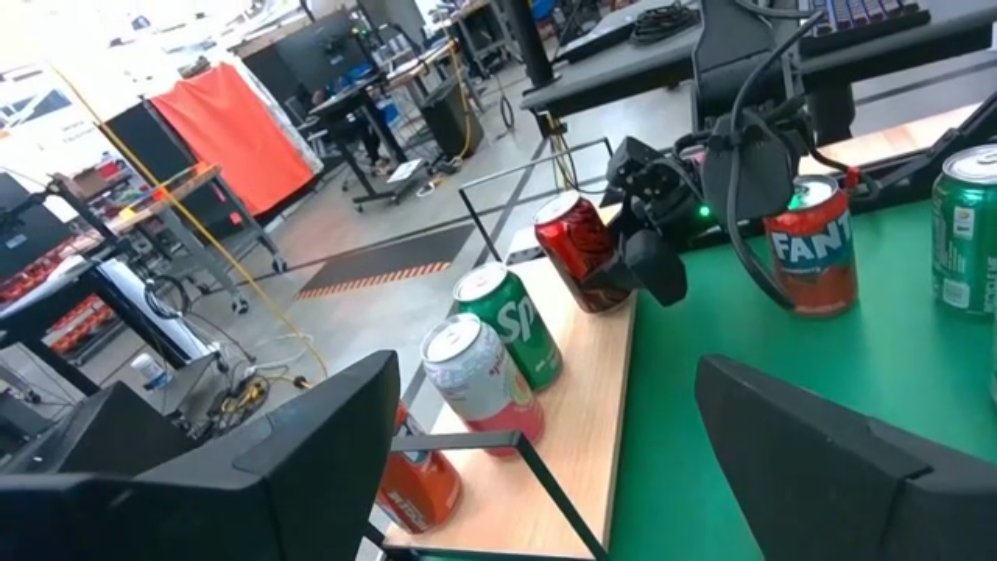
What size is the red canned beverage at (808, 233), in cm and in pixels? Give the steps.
Real size: about 12.8 cm
Endpoints: (802, 176), (818, 315)
Size in the image = sqrt((818 - 802)^2 + (315 - 176)^2) = 140 px
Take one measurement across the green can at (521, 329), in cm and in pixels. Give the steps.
Real size: about 13.1 cm
Endpoints: (469, 273), (560, 371)
Size in the image = sqrt((560 - 469)^2 + (371 - 273)^2) = 134 px
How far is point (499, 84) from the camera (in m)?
5.32
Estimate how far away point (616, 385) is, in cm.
45.6
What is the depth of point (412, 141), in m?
5.00
